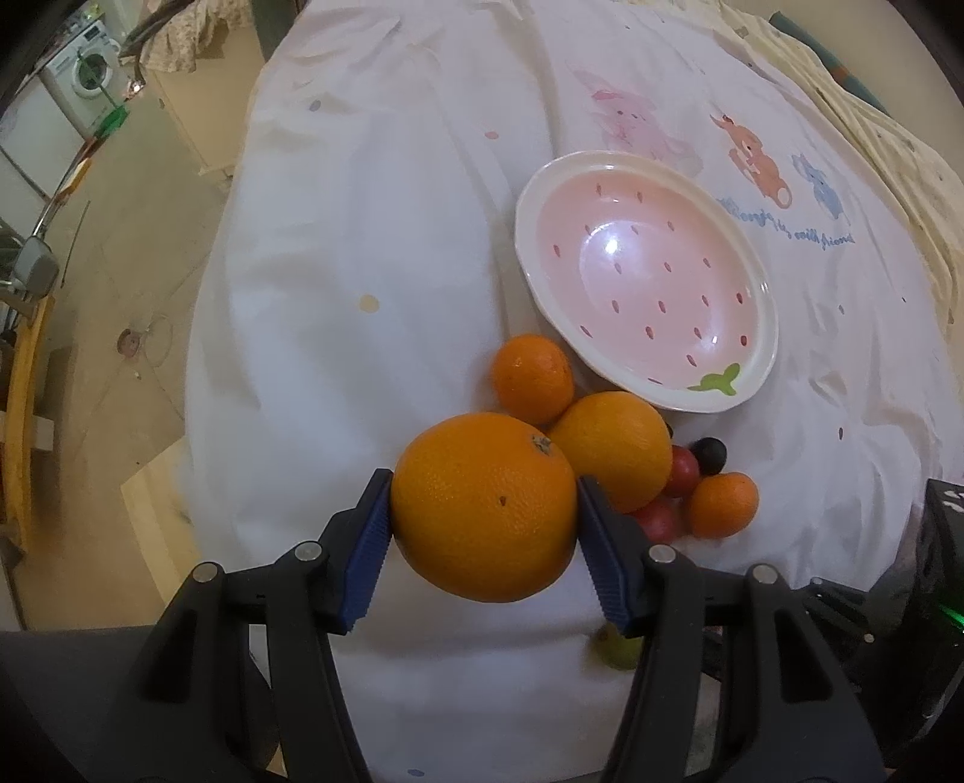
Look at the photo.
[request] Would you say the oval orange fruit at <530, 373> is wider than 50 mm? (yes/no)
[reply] no
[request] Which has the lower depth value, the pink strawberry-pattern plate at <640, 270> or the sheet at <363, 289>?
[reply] The sheet is nearer the lens.
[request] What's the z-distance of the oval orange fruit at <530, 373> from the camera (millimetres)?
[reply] It's roughly 163 mm from the lens.
